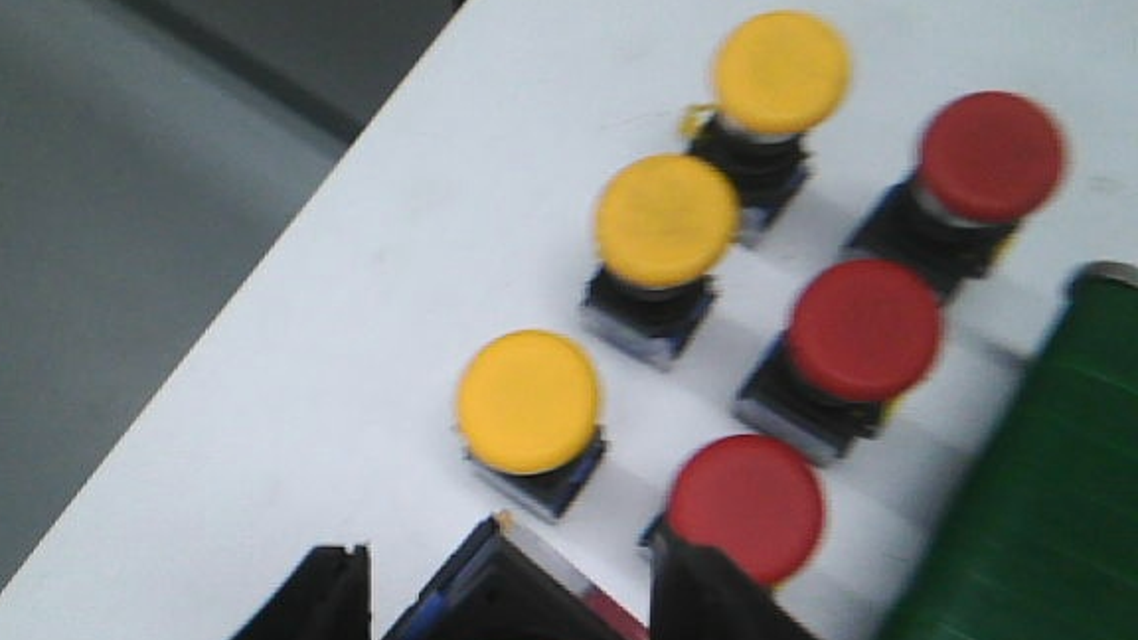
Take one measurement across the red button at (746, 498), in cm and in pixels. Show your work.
Real size ≈ 3.5 cm
Opposite edges: (686, 464), (816, 538)
Size in the image = √((816 - 686)² + (538 - 464)²) = 150 px
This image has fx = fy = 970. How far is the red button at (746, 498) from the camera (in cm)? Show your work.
Depth = focal length × real size / size in the image = 970 × 3.5 / 150 = 22.6 cm
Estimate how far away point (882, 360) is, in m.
0.243
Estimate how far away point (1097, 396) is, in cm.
24.2
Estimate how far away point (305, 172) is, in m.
1.194
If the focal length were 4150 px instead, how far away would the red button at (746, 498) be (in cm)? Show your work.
Depth = focal length × real size / size in the image = 4150 × 3.5 / 150 = 96.8 cm
